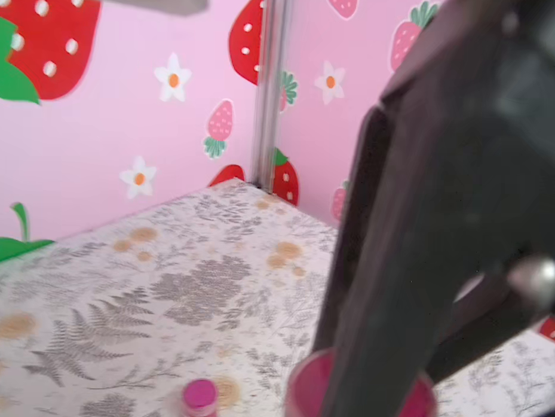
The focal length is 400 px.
<question>If I'm looking through this camera, how far away is the point at x=150, y=383?</question>
<answer>0.398 m.</answer>
<question>Which is farther away in this picture, the point at x=169, y=347 or the point at x=366, y=11?</question>
<answer>The point at x=366, y=11.</answer>
<question>the depth at the point at x=83, y=66?</question>
<answer>0.550 m.</answer>
<question>The point at x=366, y=11 is how far from the point at x=83, y=66?</question>
<answer>0.393 m.</answer>
